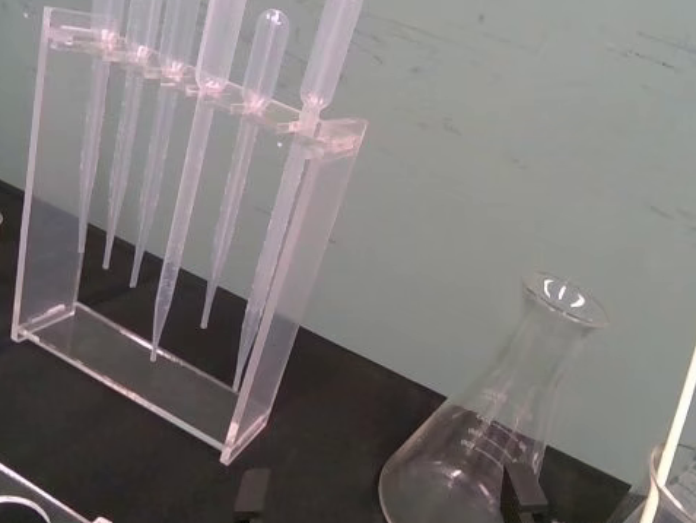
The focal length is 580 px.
> Pixel column 496, row 281 is how far from the camera? Use mm. A rough figure will do. Reply in plain English.
Depth: 665 mm.
> Distance from camera to pixel column 533, row 219 minus distance to pixel column 317, row 73: what is it? Use mm. A rough figure will do. Reply in plain English.
Something like 381 mm.
> What's farther from the viewpoint: pixel column 183, row 37 or pixel column 18, row 100? Reply in plain English.
Pixel column 18, row 100 is the more distant one.
